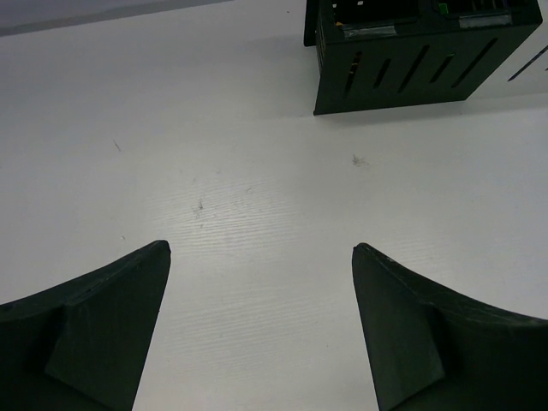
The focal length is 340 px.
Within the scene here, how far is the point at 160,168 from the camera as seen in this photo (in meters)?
0.404

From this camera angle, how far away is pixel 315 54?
1.412 ft

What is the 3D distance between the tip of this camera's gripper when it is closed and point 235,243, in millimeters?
235

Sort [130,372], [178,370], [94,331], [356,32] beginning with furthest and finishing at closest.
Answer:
1. [178,370]
2. [356,32]
3. [130,372]
4. [94,331]

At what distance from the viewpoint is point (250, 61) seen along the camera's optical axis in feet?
1.416

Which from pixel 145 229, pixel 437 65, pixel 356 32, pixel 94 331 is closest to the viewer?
pixel 94 331

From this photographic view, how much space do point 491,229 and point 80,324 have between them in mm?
415

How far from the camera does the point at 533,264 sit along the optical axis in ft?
1.192

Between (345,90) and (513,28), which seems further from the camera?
(345,90)

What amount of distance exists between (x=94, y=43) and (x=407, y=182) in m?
0.446

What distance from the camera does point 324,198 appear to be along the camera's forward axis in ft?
1.274

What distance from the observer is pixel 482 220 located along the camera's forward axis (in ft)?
1.233

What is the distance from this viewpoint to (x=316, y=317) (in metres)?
0.360

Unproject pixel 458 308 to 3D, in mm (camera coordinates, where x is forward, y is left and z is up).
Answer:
(76, -43, -22)

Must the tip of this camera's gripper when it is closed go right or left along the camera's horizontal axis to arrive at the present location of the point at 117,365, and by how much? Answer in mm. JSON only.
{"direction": "left", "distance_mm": 41}

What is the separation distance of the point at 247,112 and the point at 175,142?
9.5cm

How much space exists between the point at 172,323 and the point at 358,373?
205mm

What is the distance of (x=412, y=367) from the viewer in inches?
3.36

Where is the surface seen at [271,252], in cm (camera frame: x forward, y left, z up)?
(37.7, 0.0, -4.6)

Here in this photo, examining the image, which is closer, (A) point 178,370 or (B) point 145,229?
(A) point 178,370

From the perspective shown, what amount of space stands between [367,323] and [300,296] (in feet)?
0.812

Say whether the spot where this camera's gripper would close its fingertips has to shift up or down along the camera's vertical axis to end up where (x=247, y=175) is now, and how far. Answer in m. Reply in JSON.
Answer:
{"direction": "up", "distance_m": 0.060}

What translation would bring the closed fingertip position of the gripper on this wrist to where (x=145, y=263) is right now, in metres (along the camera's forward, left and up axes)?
(-0.027, 0.040, -0.002)

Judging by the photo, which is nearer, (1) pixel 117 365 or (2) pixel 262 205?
(1) pixel 117 365

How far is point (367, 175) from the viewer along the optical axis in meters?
0.392

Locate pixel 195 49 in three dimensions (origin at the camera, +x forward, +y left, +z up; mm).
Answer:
(439, 99, 214)

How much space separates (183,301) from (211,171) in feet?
0.501
